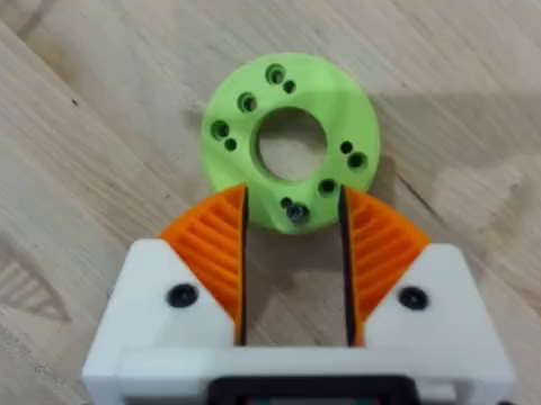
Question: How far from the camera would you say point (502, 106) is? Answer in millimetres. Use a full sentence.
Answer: The z-distance from the camera to point (502, 106) is 210 millimetres.

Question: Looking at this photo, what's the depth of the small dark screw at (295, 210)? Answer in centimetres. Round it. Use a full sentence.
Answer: The estimated depth of the small dark screw at (295, 210) from the camera is 21 centimetres.

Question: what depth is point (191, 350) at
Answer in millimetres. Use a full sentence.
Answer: Point (191, 350) lies at roughly 119 millimetres from the camera.

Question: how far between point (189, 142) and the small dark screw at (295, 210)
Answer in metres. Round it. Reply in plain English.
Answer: Straight-line distance, point (189, 142) to the small dark screw at (295, 210): 0.07 metres.

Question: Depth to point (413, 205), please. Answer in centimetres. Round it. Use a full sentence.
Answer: Point (413, 205) is at a depth of 22 centimetres.

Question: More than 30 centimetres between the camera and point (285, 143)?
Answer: No

